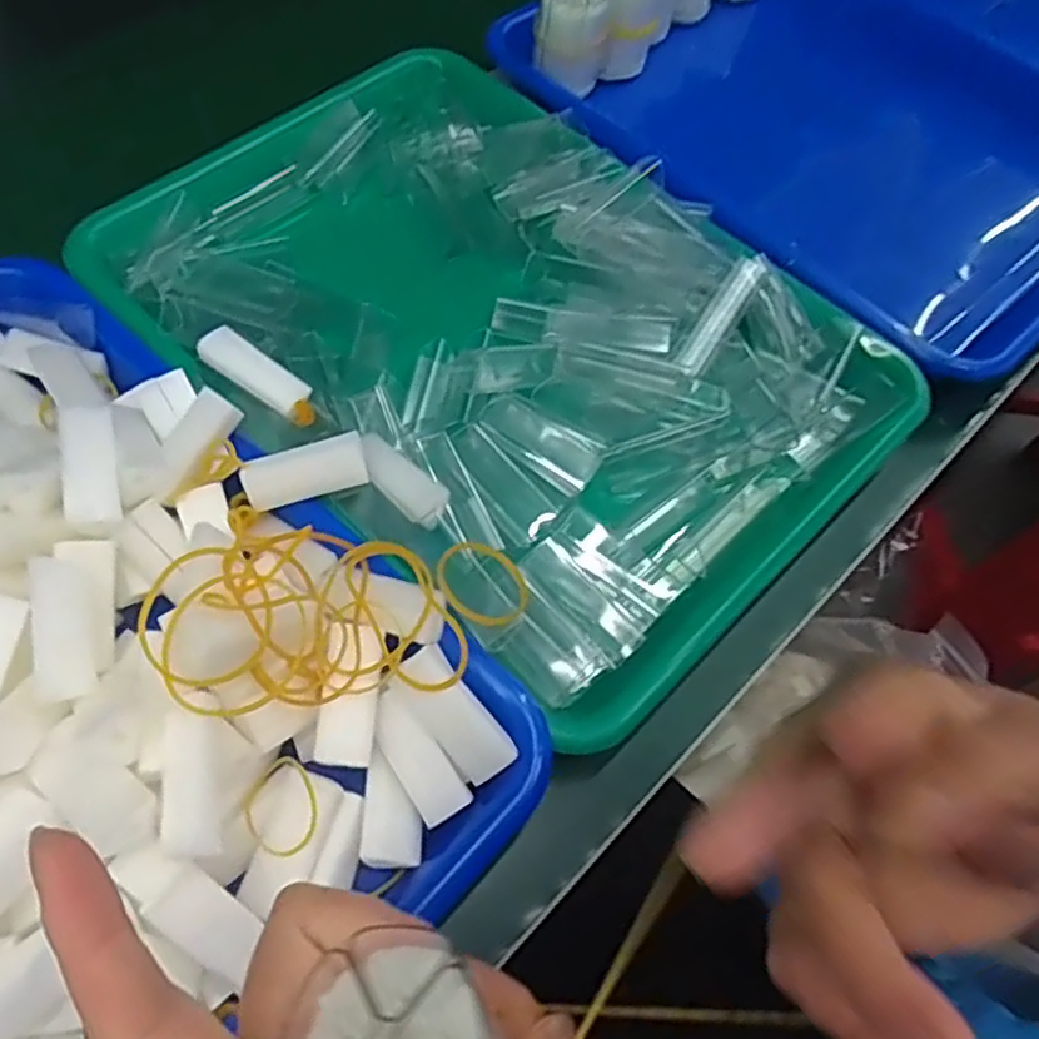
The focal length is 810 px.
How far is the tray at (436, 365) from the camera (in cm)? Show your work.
Endpoints: (176, 169), (690, 672)
True size ≈ 33.2 cm
Size in pixels = √((690 - 176)² + (672 - 169)²) = 719 px
Depth = focal length · true size / size in pixels = 810 · 33.2 / 719 = 37.4 cm
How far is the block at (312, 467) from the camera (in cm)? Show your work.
Endpoints: (244, 490), (364, 456)
True size ≈ 4.7 cm
Size in pixels = √((364 - 244)² + (490 - 456)²) = 125 px
Depth = focal length · true size / size in pixels = 810 · 4.7 / 125 = 30.5 cm
